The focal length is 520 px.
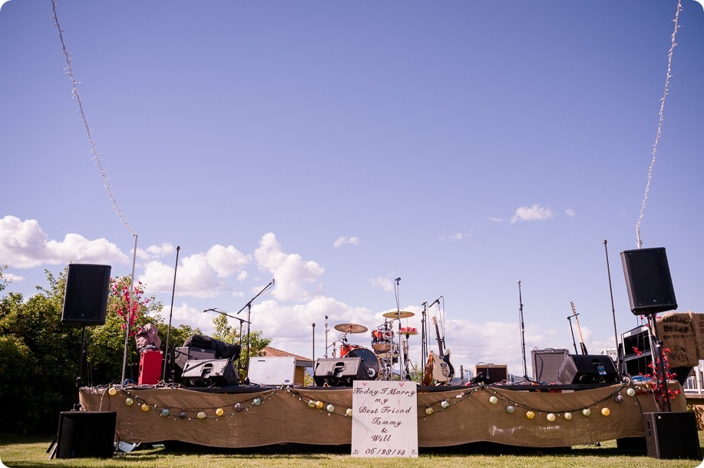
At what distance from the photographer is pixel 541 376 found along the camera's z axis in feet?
26.6

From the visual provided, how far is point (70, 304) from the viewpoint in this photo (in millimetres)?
5914

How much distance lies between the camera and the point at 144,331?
856cm

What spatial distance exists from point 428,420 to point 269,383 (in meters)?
2.44

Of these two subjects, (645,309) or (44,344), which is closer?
(645,309)

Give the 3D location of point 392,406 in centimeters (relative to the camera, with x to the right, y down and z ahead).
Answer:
(45, 191, 572)

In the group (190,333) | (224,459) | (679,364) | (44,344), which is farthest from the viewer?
(190,333)

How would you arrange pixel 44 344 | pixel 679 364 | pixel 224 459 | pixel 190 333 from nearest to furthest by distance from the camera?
1. pixel 224 459
2. pixel 679 364
3. pixel 44 344
4. pixel 190 333

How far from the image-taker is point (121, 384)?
617cm

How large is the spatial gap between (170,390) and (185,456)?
76cm

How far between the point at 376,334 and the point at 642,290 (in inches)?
290

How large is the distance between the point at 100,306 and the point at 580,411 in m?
5.64

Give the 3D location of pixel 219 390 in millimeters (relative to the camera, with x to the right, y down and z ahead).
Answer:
(-1545, 1828, 6047)

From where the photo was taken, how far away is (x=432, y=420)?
5.85 metres

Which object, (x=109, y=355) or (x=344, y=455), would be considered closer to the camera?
(x=344, y=455)

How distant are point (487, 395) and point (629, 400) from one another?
1605 mm

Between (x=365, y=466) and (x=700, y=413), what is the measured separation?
7686 millimetres

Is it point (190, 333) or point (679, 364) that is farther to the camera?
point (190, 333)

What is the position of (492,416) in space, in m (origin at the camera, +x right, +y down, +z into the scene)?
(1.59, 2.08, 5.86)

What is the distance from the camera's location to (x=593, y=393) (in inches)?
231

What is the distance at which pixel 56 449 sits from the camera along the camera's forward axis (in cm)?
521

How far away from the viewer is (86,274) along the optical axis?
237 inches

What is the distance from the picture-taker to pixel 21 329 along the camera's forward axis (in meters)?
11.7
